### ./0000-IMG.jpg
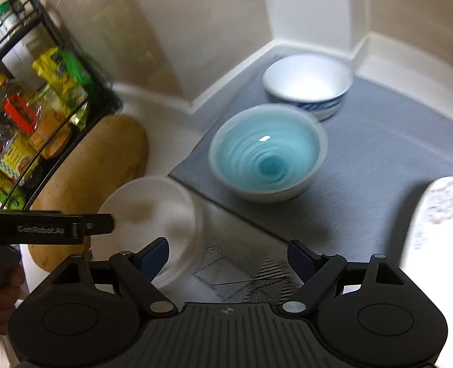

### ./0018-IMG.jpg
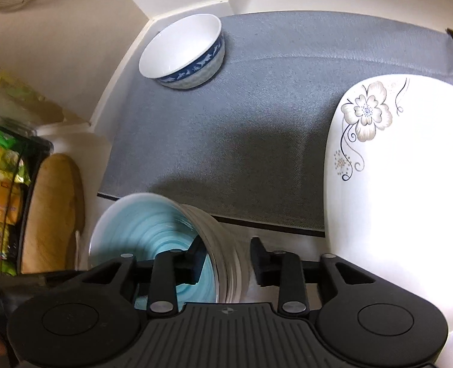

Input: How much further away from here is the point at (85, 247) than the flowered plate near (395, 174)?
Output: roughly 138 millimetres
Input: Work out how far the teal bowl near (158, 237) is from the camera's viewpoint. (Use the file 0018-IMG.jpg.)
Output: roughly 179 millimetres
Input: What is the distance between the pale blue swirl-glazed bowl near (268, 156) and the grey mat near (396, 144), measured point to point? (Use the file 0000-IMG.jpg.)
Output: roughly 178 millimetres
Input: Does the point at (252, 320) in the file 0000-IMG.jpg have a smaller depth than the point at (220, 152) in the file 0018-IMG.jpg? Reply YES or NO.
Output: YES
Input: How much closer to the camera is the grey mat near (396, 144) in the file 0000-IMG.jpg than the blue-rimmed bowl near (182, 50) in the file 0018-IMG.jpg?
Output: 46 millimetres
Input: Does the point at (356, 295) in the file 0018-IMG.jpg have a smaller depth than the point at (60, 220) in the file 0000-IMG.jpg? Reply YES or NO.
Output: YES
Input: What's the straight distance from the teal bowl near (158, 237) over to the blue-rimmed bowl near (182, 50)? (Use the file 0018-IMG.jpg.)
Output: roughly 255 millimetres
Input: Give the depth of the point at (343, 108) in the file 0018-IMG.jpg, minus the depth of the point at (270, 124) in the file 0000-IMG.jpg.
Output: -113 millimetres
